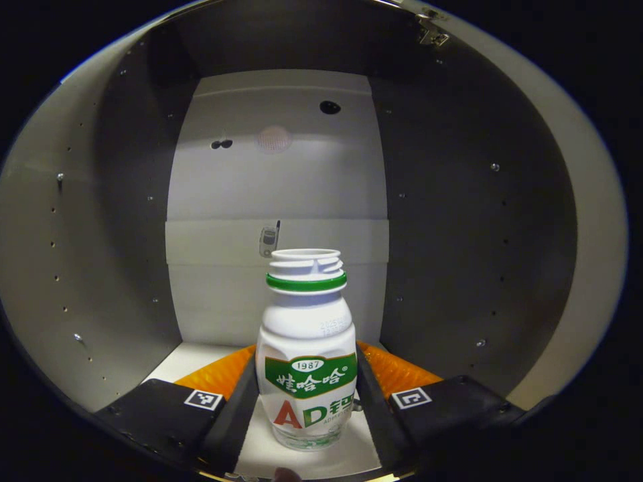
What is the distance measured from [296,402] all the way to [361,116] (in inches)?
17.85

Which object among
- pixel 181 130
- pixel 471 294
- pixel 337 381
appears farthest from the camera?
pixel 181 130

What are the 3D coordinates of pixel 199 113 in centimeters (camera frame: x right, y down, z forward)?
(-21.7, -26.8, 27.8)

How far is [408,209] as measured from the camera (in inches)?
10.83

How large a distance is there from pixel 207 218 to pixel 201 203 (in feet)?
0.094

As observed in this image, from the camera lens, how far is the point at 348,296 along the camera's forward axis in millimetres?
334

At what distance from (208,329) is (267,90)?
50.5 centimetres

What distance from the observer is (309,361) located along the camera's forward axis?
8.6cm

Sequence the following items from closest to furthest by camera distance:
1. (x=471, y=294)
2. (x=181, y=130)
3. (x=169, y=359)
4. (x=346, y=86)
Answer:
(x=471, y=294) < (x=169, y=359) < (x=181, y=130) < (x=346, y=86)

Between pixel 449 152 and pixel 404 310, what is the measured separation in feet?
0.767

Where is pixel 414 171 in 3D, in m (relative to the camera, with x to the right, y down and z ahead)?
(0.124, -0.102, 0.249)

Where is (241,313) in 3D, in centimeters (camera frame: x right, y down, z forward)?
(-12.5, 13.1, 30.4)

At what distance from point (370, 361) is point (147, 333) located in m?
0.288

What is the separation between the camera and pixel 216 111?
28.5cm

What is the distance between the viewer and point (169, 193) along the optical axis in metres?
0.276

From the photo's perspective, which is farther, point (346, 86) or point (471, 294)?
point (346, 86)

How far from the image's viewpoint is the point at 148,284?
0.221 m

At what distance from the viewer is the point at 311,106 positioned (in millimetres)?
320

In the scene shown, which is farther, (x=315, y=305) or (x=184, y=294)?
(x=184, y=294)

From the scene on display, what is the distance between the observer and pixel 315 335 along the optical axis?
0.090m

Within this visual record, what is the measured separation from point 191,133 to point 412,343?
0.506m

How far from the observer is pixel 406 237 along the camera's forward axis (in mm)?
281

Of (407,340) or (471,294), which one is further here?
(407,340)
